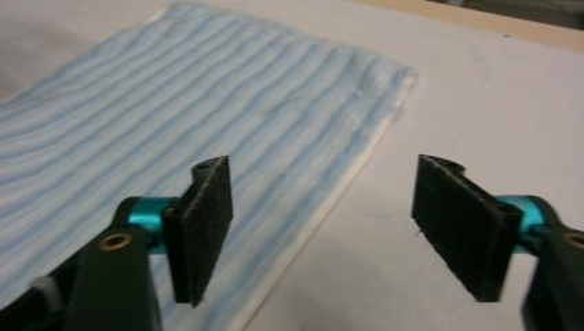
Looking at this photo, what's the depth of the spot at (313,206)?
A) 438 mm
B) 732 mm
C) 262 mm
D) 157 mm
D) 157 mm
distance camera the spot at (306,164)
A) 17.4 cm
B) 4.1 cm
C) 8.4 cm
A) 17.4 cm
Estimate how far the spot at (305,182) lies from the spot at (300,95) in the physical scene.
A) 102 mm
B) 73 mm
B) 73 mm
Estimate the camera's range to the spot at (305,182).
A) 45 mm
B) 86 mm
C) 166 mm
C) 166 mm
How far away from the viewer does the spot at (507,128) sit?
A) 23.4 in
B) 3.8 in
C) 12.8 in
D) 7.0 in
D) 7.0 in
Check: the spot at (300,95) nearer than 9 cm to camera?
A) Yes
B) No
B) No
